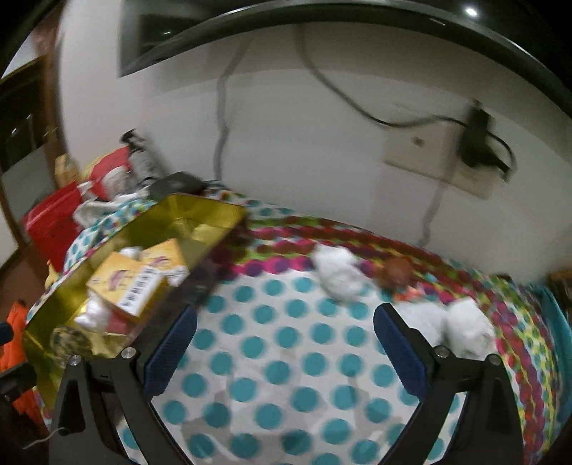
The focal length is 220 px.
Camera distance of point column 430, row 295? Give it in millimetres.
Its depth is about 233 millimetres.
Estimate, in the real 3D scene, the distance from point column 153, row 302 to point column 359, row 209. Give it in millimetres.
I get 304 millimetres.
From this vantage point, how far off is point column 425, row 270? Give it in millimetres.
About 267 millimetres.
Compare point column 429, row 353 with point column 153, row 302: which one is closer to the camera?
Pretty sure it's point column 429, row 353.
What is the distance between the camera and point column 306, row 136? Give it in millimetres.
Looks like 302 millimetres.
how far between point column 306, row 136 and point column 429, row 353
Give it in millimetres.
The distance is about 315 millimetres.
